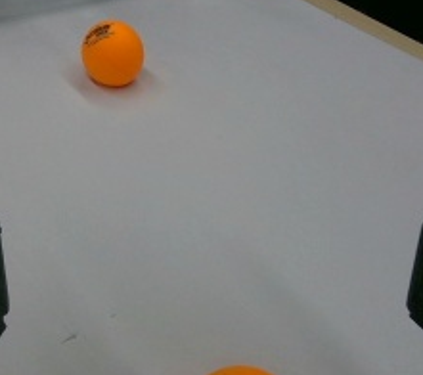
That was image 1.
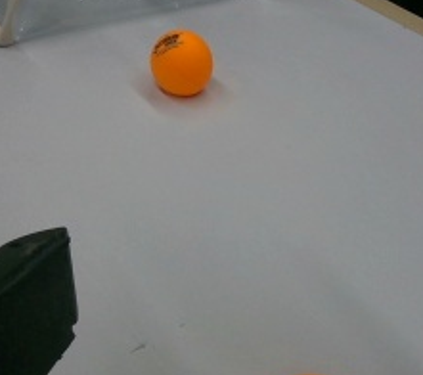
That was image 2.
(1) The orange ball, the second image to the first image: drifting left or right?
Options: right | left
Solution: left
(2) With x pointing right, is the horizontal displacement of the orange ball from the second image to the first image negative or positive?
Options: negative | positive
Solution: negative
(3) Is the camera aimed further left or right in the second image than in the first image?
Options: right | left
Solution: left
